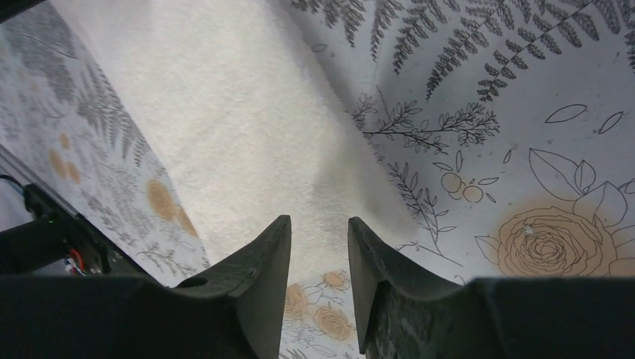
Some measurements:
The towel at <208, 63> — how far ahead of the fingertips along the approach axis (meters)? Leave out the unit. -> 0.094
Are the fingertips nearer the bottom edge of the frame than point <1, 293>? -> no
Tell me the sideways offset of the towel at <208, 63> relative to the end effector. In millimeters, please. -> left by 66
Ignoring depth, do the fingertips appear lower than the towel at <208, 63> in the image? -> yes
